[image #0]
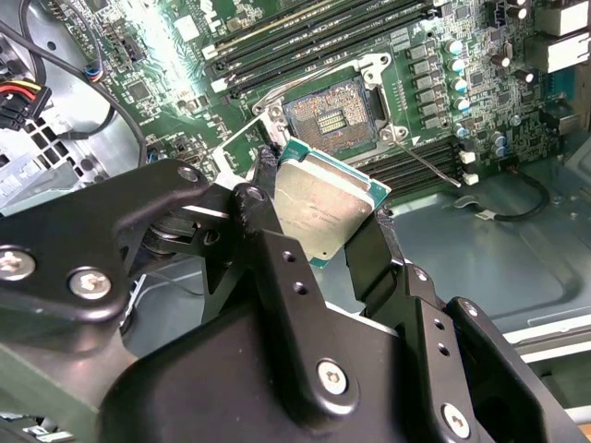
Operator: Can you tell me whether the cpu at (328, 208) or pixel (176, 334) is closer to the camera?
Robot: The cpu at (328, 208)
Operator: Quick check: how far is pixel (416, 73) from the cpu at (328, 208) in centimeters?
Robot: About 15.7 centimetres
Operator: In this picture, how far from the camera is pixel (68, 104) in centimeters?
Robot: About 27.9 centimetres
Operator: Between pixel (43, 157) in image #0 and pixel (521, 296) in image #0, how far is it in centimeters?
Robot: About 33.5 centimetres
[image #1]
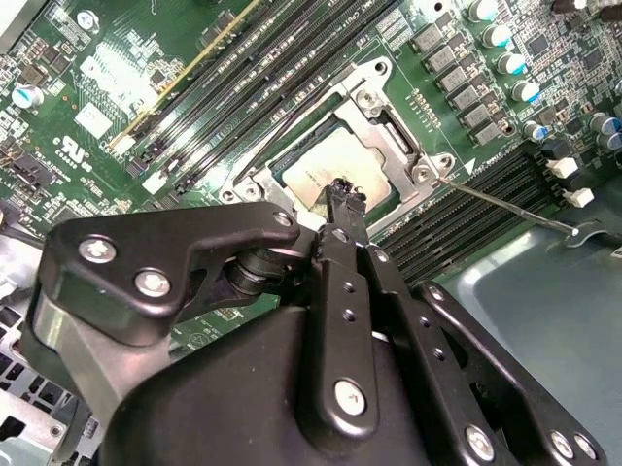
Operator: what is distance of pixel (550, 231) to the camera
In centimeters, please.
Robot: About 20.6 centimetres
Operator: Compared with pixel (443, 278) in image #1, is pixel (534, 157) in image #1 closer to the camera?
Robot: Yes
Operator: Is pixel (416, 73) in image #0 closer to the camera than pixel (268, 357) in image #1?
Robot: No
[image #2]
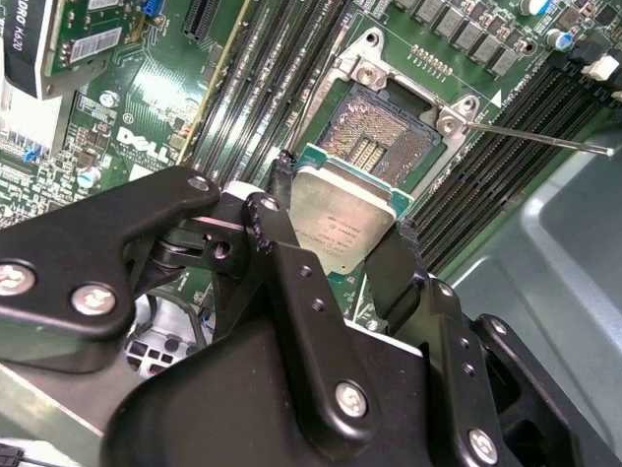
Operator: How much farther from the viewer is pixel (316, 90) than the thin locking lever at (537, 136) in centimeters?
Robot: About 3.5 centimetres
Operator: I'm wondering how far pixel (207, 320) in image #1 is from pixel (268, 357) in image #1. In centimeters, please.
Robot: About 17.2 centimetres
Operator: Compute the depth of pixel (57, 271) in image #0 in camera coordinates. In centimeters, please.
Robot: About 6.2 centimetres
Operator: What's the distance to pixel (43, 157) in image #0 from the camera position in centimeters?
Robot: About 26.8 centimetres
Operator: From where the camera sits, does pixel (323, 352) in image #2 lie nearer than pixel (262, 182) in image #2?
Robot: Yes
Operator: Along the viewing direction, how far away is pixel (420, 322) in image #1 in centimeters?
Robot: About 9.5 centimetres
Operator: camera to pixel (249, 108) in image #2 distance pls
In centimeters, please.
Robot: About 18.2 centimetres
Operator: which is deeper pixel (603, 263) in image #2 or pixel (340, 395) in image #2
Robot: Pixel (603, 263) in image #2
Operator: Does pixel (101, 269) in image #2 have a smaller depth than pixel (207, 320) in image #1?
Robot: Yes
